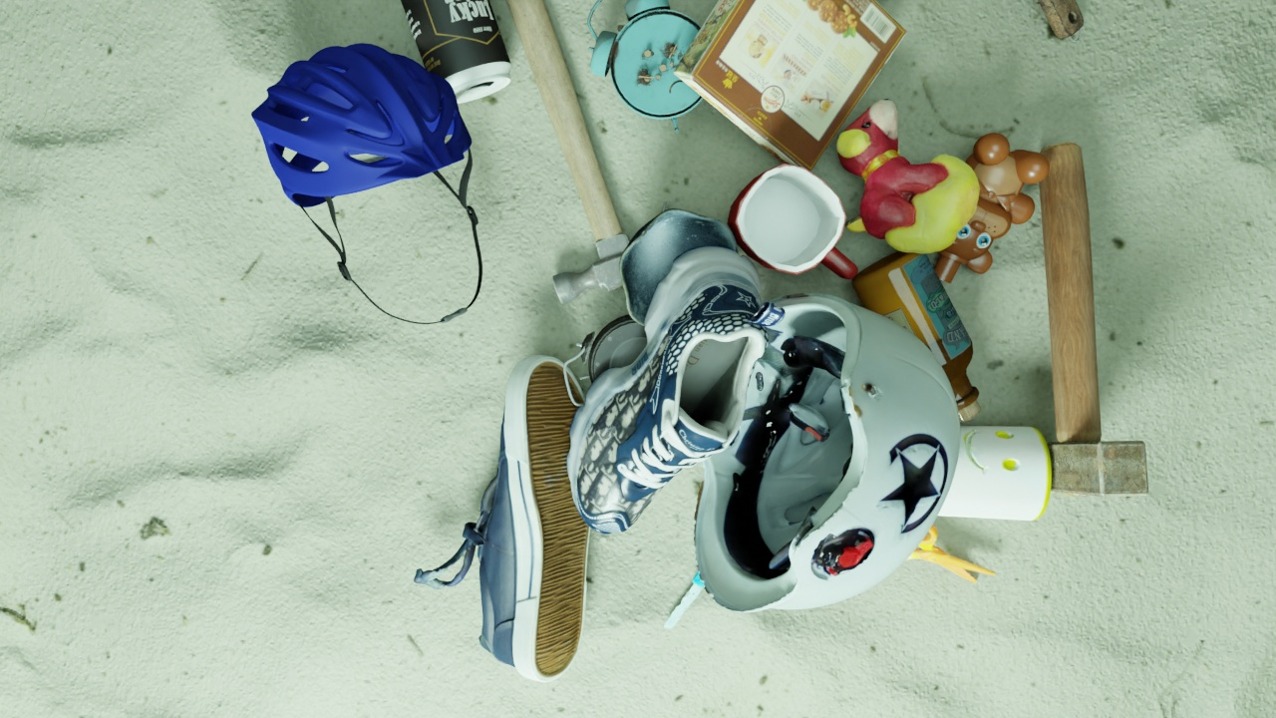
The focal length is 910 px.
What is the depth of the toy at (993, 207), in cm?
79.0
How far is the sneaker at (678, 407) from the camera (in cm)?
74.0
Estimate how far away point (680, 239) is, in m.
0.761
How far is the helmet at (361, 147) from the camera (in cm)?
76.3
